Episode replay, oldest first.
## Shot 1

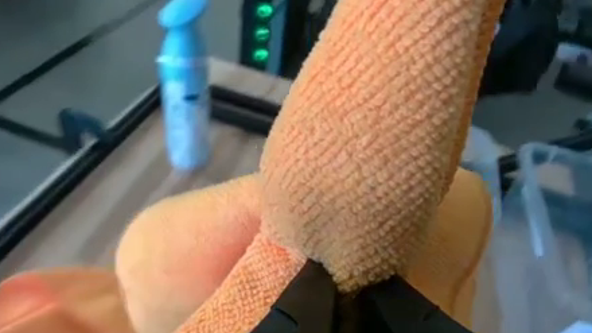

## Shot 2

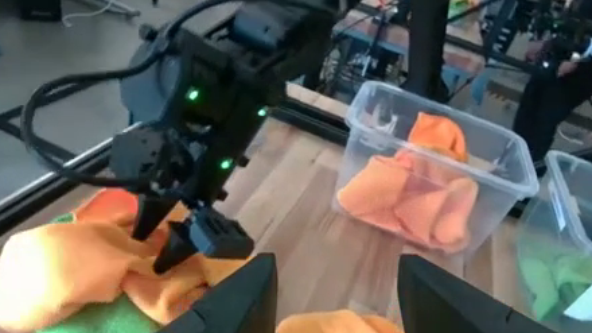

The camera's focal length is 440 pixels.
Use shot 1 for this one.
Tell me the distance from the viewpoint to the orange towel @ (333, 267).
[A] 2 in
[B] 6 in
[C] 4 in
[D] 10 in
[C] 4 in
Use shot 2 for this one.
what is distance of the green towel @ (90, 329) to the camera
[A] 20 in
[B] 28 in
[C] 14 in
[C] 14 in
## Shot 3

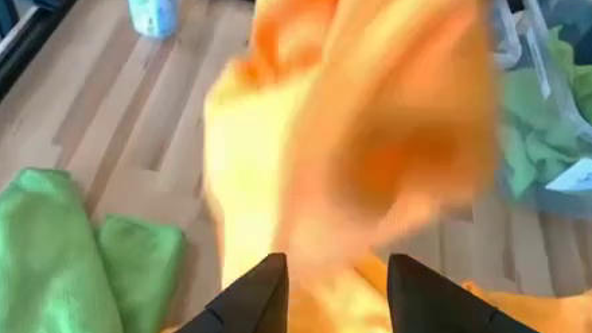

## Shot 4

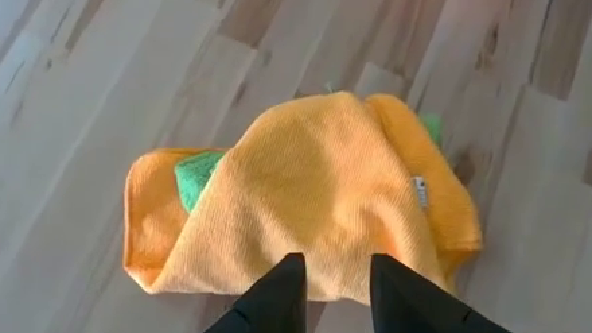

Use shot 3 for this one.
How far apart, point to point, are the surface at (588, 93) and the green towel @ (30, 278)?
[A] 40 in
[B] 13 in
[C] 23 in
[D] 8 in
[C] 23 in
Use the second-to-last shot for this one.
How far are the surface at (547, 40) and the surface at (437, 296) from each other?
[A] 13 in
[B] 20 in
[B] 20 in
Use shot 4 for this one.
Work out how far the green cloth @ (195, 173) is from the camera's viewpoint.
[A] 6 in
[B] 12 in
[B] 12 in
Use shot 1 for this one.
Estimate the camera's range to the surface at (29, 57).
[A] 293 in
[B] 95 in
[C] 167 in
[B] 95 in
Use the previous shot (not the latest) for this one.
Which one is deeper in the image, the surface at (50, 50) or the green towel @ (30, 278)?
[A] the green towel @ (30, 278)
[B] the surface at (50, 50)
[B] the surface at (50, 50)
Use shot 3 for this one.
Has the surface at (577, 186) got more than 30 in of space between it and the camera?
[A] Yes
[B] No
[B] No
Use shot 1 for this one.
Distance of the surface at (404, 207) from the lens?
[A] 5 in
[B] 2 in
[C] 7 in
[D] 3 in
[D] 3 in
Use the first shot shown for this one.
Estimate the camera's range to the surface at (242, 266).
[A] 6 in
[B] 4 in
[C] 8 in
[B] 4 in
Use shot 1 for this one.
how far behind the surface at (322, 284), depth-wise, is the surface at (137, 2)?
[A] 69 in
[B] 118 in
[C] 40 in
[B] 118 in
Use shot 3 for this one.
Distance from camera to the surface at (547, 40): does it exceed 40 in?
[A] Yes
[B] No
[B] No
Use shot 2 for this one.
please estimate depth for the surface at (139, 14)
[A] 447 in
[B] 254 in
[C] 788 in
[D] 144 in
[D] 144 in
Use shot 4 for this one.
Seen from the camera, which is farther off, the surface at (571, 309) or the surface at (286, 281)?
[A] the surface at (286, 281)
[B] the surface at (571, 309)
[B] the surface at (571, 309)
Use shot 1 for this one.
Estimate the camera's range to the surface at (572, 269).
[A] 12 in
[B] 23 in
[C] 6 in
[B] 23 in
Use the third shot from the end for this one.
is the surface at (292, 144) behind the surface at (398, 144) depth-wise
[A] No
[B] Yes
[B] Yes
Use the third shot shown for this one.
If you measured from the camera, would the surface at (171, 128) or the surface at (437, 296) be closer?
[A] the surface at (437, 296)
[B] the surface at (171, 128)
[A] the surface at (437, 296)
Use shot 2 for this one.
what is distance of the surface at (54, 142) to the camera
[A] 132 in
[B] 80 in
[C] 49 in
[B] 80 in
